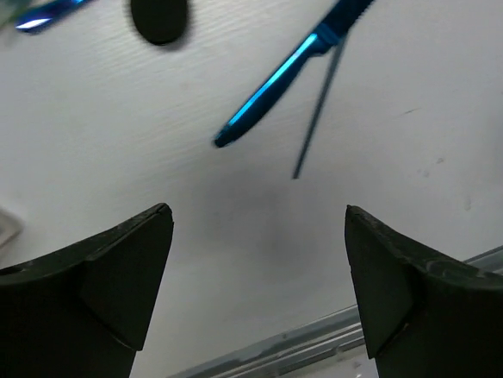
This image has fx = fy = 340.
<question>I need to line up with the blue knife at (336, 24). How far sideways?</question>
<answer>5cm to the right</answer>
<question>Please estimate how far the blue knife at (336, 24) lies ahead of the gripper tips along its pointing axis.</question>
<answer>15cm</answer>
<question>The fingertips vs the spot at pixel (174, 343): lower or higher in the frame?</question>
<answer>higher</answer>
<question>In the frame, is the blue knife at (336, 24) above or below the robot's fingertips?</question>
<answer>above</answer>
